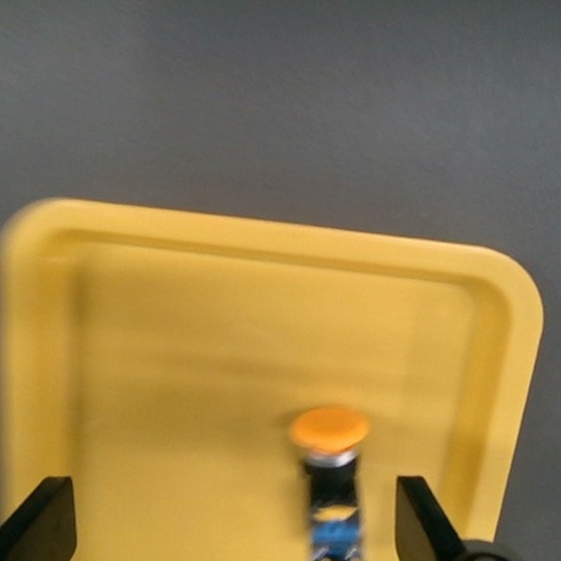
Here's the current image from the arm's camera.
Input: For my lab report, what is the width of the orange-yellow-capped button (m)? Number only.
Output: 0.039
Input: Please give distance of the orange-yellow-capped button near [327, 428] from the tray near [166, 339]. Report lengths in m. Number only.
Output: 0.100
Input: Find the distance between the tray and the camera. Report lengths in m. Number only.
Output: 0.303
